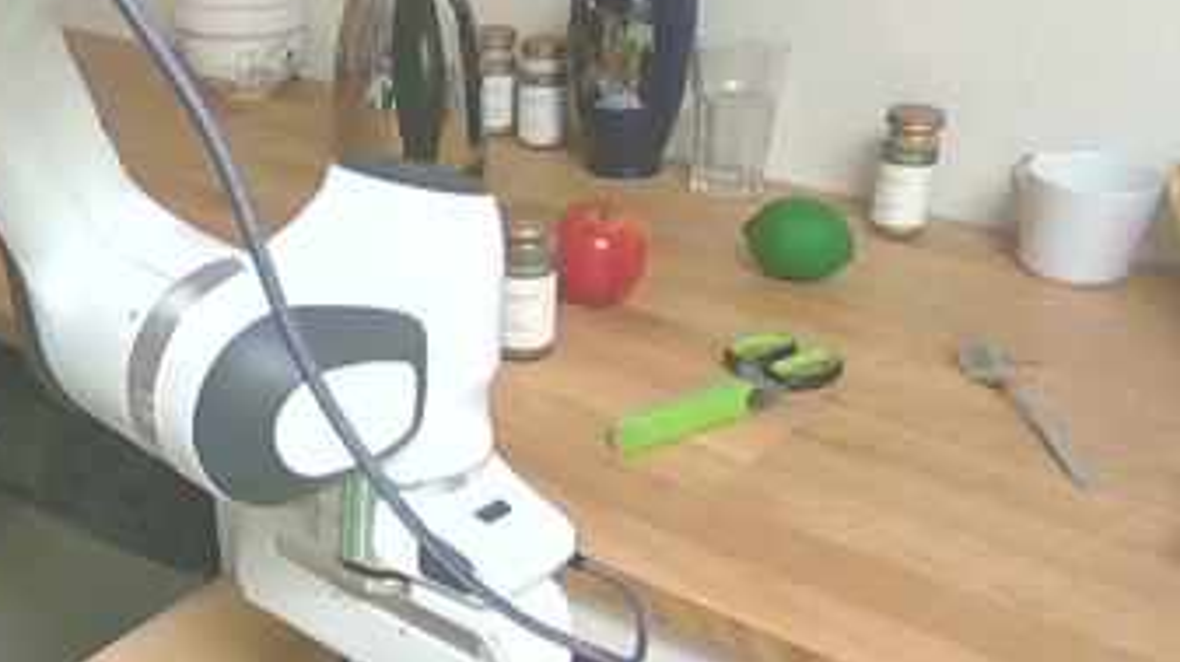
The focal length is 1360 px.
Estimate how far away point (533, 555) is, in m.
0.604
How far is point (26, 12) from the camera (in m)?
0.421
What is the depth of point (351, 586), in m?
0.679
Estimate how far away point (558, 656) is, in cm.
62.5
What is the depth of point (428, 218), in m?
0.555
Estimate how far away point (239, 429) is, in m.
0.517
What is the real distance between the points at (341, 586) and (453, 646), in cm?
7.4
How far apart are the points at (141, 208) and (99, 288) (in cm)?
4.8
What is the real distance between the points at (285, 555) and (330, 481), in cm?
16.6
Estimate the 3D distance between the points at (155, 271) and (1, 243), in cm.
7.3
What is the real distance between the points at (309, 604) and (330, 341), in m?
0.216
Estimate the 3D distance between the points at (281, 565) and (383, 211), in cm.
22.5
